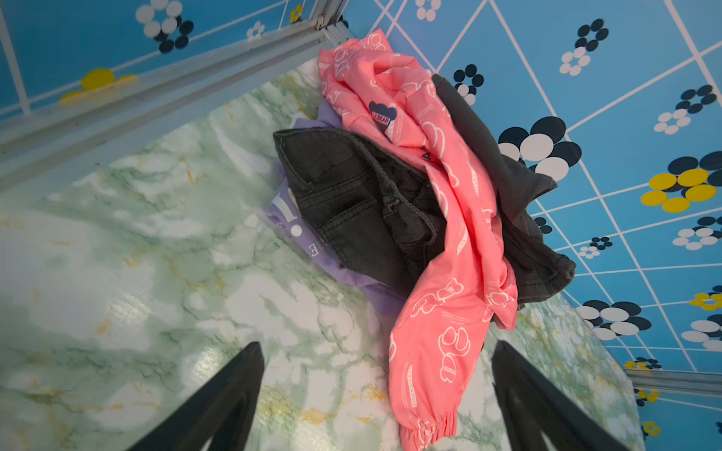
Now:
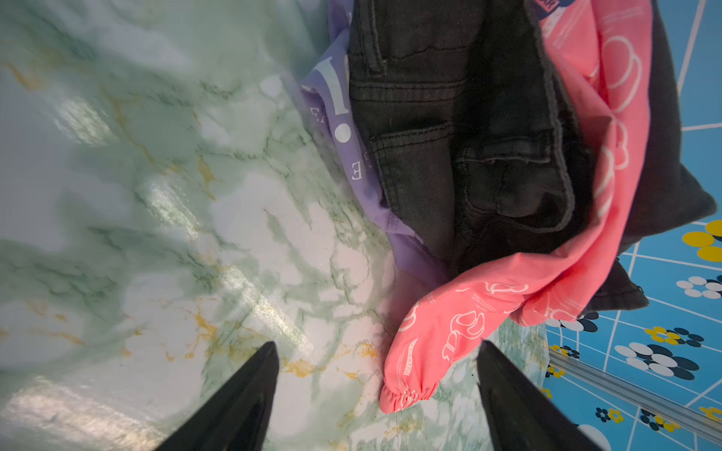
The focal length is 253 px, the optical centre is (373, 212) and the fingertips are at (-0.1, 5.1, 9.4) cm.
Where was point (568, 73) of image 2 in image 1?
[398, 153]
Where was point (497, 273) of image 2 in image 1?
[426, 281]
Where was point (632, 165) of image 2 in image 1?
[463, 182]
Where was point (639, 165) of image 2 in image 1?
[471, 179]
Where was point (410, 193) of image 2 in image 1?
[355, 251]
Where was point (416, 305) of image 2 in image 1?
[391, 334]
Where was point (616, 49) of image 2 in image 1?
[427, 128]
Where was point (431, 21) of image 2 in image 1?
[324, 156]
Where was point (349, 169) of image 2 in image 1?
[308, 250]
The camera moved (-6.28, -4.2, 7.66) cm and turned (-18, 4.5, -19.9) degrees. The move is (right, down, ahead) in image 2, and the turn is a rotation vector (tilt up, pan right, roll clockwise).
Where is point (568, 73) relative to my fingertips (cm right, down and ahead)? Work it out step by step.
In image 1: (398, 153)
Lens distortion: small
Corrected for the turn = (398, 153) rotated by (18, -4.5, 19.9) degrees = (416, 73)
Shift in x = 416 - 568 = -152 px
Pixels from centre = 416 - 373 = 43 px
Depth = (focal length * move right - pixels from centre * move ahead) / shift = (253 * (-6.28) - 43 * 7.66) / (-152) = (-1588.84 - 329.38) / (-152) = -1918.22 / (-152) = 12.6 cm
Right of the camera: about 9.7 cm
Down from the camera: about -6.4 cm
From the fingertips = (right, down, depth) - fingertips = (9.7, -6.4, 12.6) - (-0.1, 5.1, 9.4) = (9.8, -11.5, 3.2) cm
Is that point where the fingertips would close? no
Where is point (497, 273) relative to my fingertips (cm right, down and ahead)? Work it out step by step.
In image 1: (426, 281)
Lens distortion: small
Corrected for the turn = (426, 281) rotated by (18, -4.5, 19.9) degrees = (392, 211)
Shift in x = 392 - 497 = -105 px
Pixels from centre = 392 - 373 = 19 px
Depth = (focal length * move right - pixels from centre * move ahead) / shift = (253 * (-6.28) - 19 * 7.66) / (-105) = (-1588.84 - 145.54) / (-105) = -1734.38 / (-105) = 16.5 cm
Right of the camera: about 8.2 cm
Down from the camera: about 3.8 cm
From the fingertips = (right, down, depth) - fingertips = (8.2, 3.8, 16.5) - (-0.1, 5.1, 9.4) = (8.3, -1.3, 7.1) cm
Is that point where the fingertips would close? no
